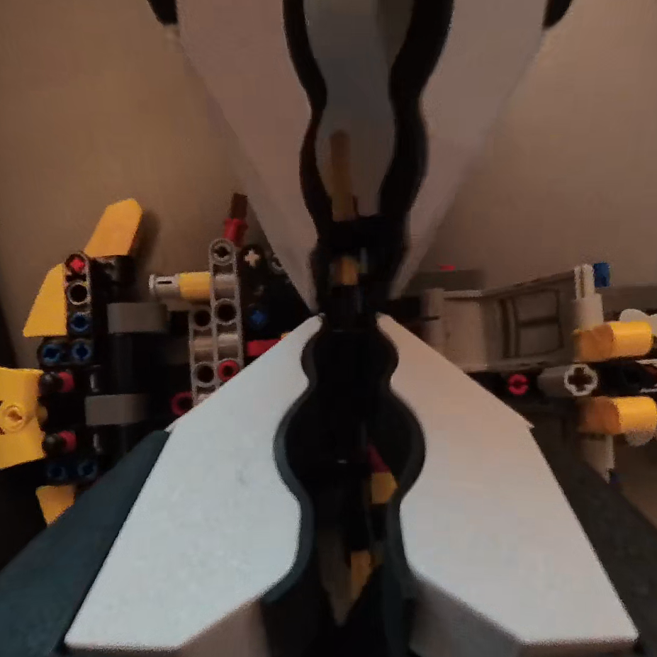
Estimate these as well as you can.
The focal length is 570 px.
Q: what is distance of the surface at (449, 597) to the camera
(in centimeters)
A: 6.5 cm.
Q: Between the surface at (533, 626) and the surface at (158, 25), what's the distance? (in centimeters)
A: ~20.2 cm
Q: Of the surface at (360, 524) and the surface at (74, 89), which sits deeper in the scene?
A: That would be the surface at (74, 89).
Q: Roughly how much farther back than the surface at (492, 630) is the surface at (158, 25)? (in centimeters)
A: Roughly 13.5 cm farther from the camera.
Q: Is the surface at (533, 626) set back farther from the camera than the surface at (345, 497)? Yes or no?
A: no
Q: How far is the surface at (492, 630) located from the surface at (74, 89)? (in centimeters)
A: I'd say 19.7 cm.
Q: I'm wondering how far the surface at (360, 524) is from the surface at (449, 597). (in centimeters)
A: Estimated: 7.3 cm.
